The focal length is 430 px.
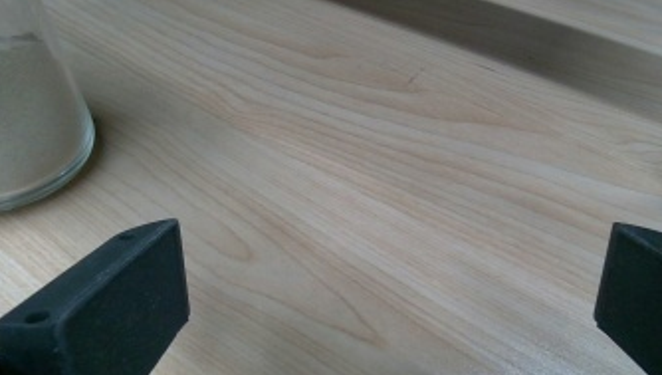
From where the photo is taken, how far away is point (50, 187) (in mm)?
107

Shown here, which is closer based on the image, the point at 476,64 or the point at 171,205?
the point at 171,205

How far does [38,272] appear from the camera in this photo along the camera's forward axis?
93 mm

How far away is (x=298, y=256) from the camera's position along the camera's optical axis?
100 millimetres

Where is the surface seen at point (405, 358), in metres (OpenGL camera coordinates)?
(0.015, -0.034, -0.084)

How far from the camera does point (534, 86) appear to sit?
0.515 ft

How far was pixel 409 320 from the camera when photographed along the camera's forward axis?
0.294 feet

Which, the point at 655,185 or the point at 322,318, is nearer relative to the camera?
the point at 322,318

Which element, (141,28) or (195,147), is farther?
(141,28)

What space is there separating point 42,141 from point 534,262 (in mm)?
119

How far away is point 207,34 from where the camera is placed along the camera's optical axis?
0.169 metres

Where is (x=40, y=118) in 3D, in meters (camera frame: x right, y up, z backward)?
(-0.065, 0.015, -0.100)

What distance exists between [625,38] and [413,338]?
182mm

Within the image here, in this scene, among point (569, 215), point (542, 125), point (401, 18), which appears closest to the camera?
point (569, 215)

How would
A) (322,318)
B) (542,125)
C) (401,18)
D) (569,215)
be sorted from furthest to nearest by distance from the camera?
(401,18) > (542,125) > (569,215) > (322,318)

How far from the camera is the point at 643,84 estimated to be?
0.531ft

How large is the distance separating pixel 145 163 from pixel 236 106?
3.4cm

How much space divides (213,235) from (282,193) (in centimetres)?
2.1

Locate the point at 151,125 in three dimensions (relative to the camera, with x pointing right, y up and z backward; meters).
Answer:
(-0.052, 0.018, -0.129)

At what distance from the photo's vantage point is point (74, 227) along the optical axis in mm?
102

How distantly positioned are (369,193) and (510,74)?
87 millimetres

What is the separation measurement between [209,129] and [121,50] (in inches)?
2.23

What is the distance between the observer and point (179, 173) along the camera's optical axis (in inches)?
4.59
